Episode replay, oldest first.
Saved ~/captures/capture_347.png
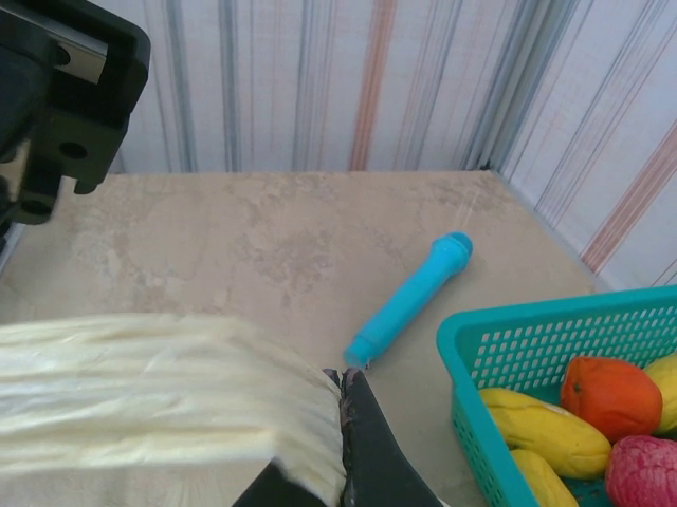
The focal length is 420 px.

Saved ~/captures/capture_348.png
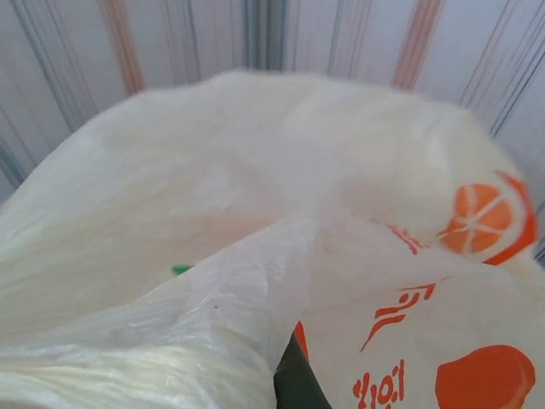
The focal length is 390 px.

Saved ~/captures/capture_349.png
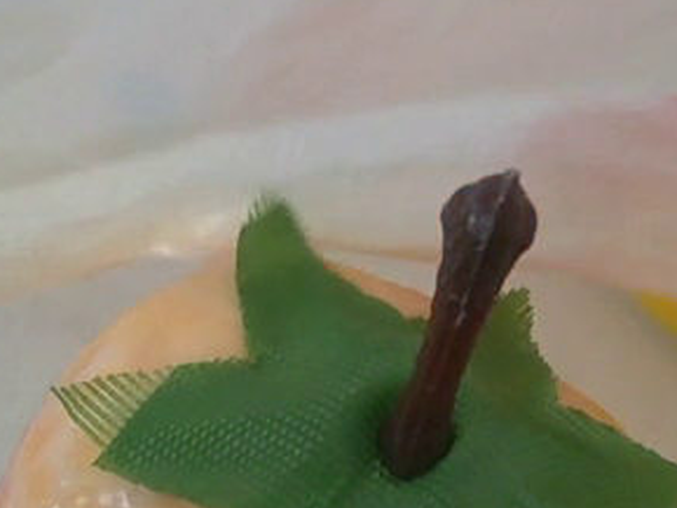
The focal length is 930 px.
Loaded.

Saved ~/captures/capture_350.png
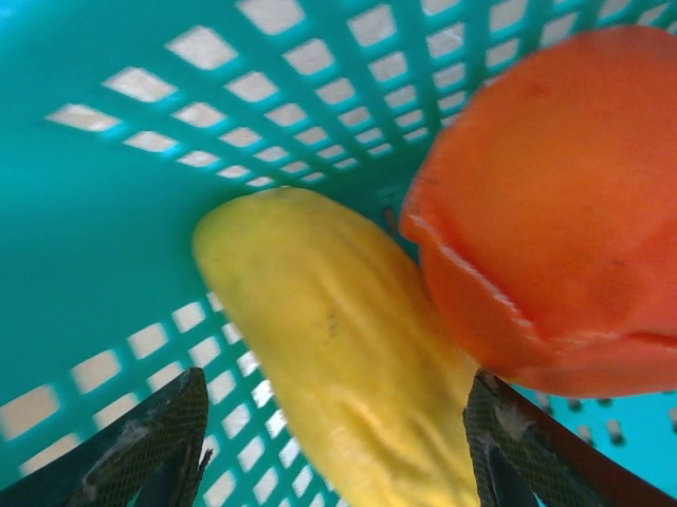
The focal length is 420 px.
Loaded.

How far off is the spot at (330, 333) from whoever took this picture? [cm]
10.4 centimeters
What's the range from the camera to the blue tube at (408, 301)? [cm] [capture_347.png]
44.1 centimeters
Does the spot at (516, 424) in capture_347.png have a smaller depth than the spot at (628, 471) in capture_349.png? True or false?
false
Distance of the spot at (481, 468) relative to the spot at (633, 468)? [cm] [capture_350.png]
9.7 centimeters
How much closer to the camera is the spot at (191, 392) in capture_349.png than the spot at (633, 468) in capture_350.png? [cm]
6.2 centimeters
